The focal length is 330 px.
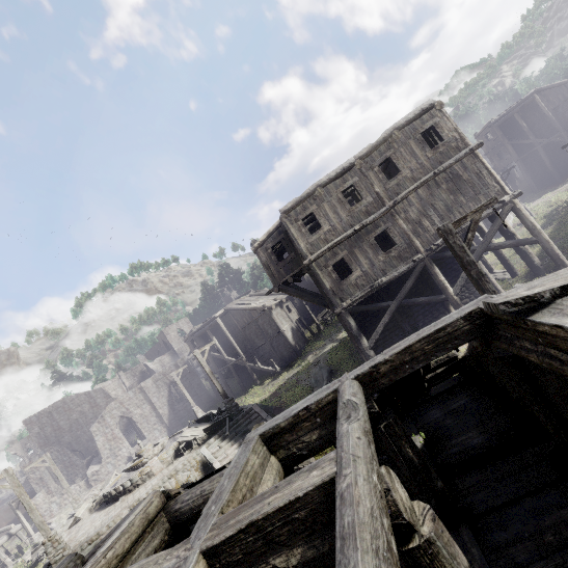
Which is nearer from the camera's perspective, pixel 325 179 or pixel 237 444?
pixel 325 179

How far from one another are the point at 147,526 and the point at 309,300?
14.1 meters

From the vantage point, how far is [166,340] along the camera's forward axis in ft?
224

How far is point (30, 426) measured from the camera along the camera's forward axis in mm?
50232

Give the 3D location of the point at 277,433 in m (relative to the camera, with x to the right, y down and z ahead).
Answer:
(-0.10, 2.60, 5.62)

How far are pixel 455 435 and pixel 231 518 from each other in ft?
20.7

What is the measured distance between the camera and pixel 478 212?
8177 mm

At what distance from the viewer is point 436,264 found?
58.1 feet

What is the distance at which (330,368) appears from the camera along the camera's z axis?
23.6 m

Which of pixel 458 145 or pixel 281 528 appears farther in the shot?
pixel 458 145

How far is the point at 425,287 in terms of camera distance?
1773cm

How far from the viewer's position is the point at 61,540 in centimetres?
1468

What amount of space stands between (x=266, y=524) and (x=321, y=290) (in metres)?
15.7

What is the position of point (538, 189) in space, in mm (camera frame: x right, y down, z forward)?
(32445, -11913, 42380)

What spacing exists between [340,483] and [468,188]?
16.4m

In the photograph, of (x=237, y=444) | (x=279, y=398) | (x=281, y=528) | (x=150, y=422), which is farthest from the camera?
(x=150, y=422)

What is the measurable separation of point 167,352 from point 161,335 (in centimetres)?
403

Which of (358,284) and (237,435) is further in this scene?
(237,435)

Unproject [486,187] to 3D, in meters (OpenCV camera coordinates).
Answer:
(9.39, -4.42, 15.46)

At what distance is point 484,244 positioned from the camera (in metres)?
15.3

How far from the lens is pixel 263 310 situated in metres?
36.4

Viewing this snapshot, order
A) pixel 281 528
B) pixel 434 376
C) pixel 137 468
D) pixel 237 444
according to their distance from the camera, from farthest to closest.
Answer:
pixel 137 468 → pixel 237 444 → pixel 434 376 → pixel 281 528

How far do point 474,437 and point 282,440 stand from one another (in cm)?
451
